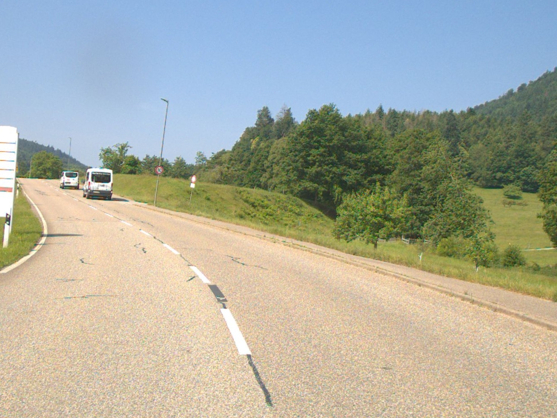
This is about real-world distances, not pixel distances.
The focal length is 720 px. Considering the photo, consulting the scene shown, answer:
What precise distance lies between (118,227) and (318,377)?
23291mm

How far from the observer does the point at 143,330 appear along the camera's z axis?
8.52 metres

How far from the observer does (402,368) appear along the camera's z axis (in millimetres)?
6981

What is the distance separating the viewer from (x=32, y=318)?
361 inches

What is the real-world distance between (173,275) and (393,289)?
4408 mm

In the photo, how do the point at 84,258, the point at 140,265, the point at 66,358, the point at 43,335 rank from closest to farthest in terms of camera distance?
1. the point at 66,358
2. the point at 43,335
3. the point at 140,265
4. the point at 84,258

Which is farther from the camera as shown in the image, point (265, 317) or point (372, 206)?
point (372, 206)

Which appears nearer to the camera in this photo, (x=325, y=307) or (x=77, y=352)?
(x=77, y=352)

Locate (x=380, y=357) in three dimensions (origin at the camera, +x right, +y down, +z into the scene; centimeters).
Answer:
(101, 142, 731)

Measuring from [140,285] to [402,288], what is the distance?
4.71 metres

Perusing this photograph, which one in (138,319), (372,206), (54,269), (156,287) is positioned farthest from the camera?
(372,206)

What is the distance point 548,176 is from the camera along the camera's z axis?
6676 centimetres

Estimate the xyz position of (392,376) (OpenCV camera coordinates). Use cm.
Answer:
(103, 145, 666)

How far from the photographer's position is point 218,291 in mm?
11914

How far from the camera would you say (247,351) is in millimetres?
7625

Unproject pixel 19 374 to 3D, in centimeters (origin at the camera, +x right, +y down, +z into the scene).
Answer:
(-228, 139, 622)

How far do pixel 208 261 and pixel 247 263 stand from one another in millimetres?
941

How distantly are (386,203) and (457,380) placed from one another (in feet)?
144

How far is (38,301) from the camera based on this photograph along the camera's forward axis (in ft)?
35.1

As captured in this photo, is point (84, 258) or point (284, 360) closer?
point (284, 360)

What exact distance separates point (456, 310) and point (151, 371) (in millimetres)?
5478

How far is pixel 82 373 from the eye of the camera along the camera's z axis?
640 cm

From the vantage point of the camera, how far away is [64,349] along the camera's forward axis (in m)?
7.35
